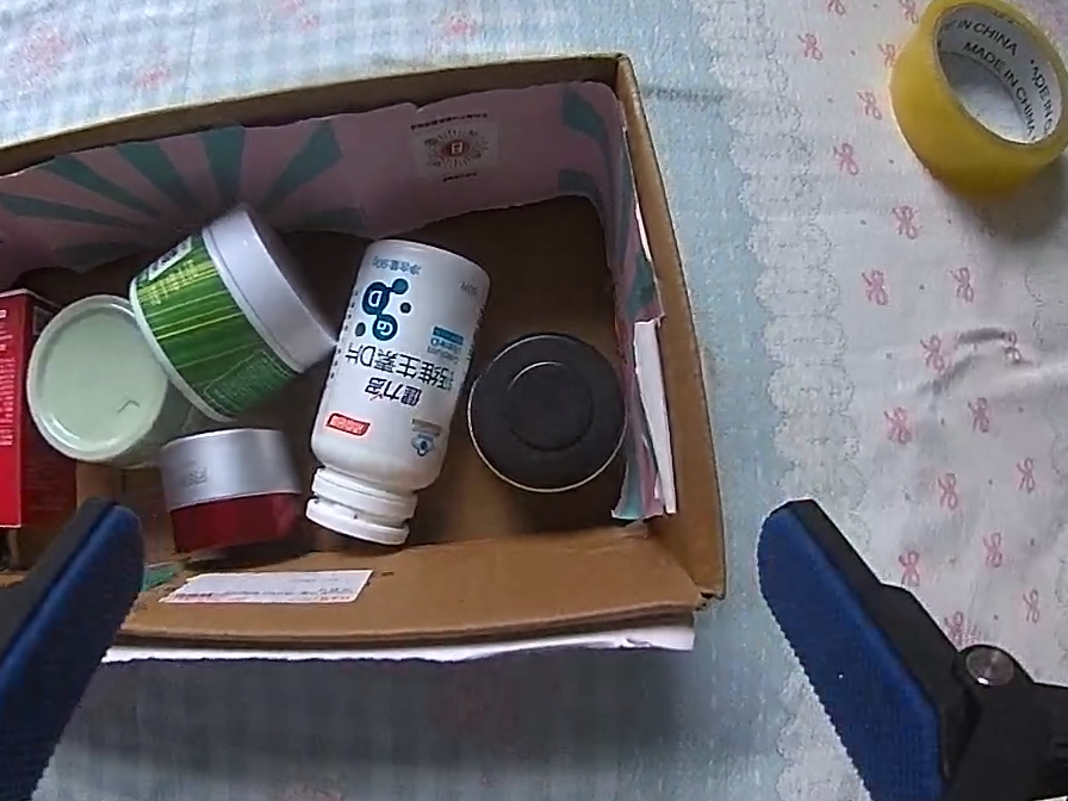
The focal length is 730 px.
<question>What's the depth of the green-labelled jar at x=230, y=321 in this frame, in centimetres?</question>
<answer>24.7 centimetres</answer>
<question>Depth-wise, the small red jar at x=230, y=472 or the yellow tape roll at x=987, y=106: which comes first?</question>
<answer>the small red jar</answer>
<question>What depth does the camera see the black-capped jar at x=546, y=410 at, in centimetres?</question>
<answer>24.1 centimetres</answer>
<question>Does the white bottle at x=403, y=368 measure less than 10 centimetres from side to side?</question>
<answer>yep</answer>
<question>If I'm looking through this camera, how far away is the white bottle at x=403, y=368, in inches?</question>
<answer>9.8 inches</answer>
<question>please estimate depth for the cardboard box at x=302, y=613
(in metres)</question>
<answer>0.194 metres</answer>
